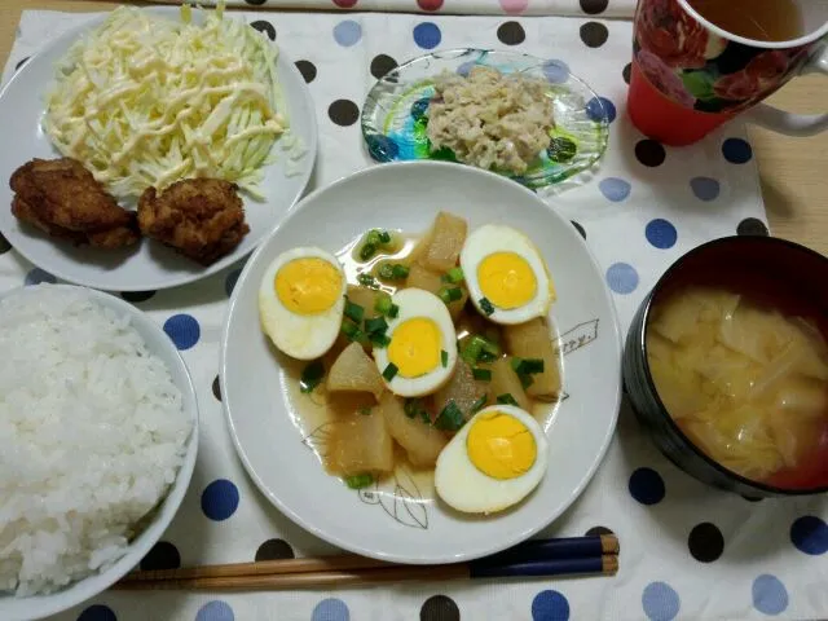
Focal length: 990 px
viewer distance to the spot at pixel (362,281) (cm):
49.0
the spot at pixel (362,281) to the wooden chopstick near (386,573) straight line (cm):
14.3
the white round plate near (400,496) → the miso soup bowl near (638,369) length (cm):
12.0
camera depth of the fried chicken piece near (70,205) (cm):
45.8
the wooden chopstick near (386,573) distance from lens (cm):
43.1
